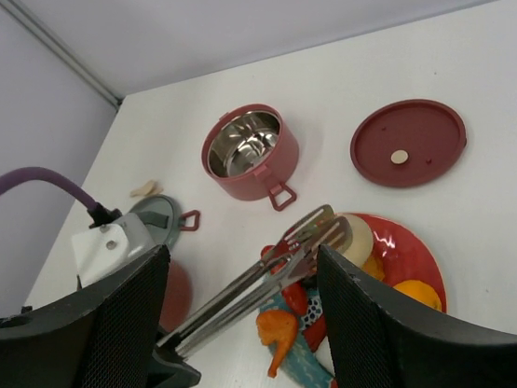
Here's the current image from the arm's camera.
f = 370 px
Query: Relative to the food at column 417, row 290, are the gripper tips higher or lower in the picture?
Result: Higher.
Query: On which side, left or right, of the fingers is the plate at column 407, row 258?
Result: Right.
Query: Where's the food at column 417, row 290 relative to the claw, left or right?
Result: Right.
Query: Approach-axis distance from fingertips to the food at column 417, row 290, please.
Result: Roughly 8.2 cm.
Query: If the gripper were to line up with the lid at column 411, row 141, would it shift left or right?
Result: Right.
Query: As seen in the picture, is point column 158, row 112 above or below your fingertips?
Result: Above.
